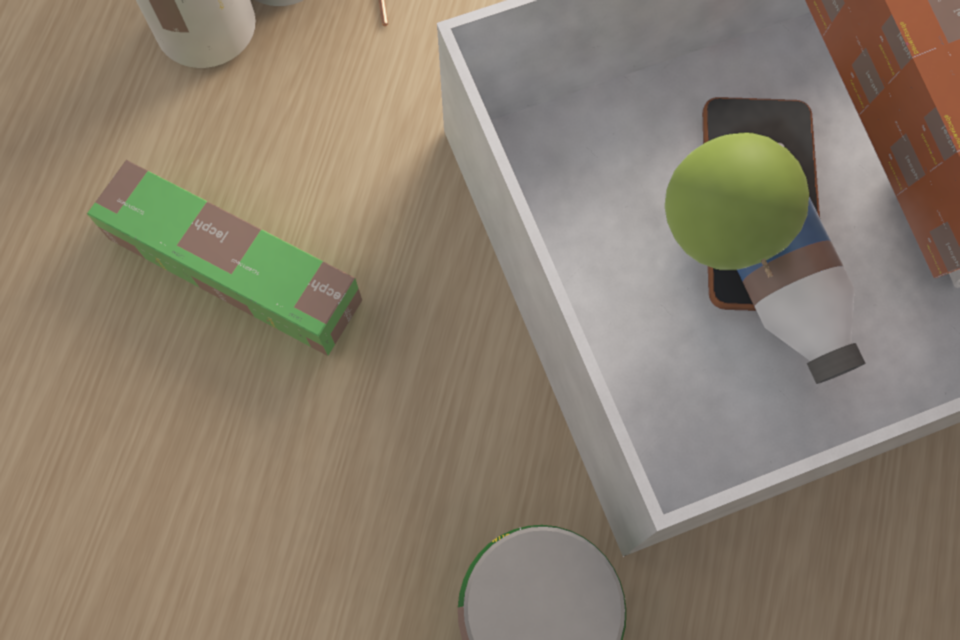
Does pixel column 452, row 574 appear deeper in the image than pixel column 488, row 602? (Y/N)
Y

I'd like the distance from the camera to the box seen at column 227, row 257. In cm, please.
~60.5cm

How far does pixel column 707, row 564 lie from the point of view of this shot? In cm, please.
~58.8cm

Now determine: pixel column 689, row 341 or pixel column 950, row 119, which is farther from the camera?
pixel column 689, row 341

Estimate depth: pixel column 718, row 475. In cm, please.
~60.1cm

